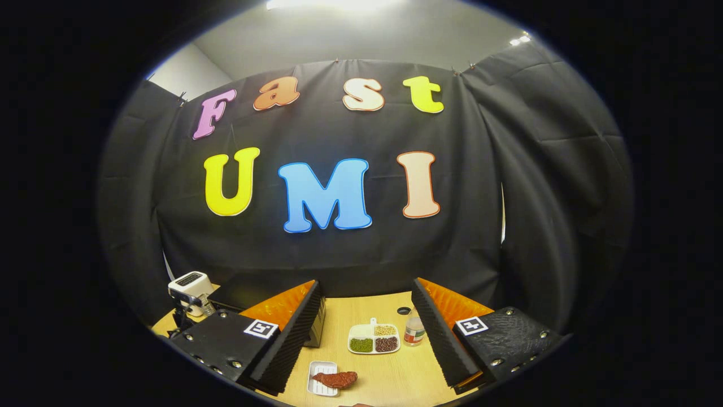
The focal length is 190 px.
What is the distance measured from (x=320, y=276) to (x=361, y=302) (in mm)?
212

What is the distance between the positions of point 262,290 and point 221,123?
3.104 ft

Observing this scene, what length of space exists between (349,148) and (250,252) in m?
0.654

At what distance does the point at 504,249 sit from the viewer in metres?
0.621

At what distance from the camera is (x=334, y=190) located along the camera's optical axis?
26.75 inches

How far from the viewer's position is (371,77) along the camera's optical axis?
26.41 inches

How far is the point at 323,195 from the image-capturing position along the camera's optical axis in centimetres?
67.7

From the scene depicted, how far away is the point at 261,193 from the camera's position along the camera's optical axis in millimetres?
646

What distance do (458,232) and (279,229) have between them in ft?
2.485

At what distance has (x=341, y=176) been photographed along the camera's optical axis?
2.227 ft

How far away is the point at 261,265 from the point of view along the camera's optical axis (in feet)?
2.159

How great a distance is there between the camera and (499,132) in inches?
23.11

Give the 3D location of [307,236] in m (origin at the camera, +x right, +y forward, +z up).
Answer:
(-0.217, 0.677, -0.131)

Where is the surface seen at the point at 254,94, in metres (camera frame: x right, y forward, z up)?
(-0.540, 0.606, 0.636)
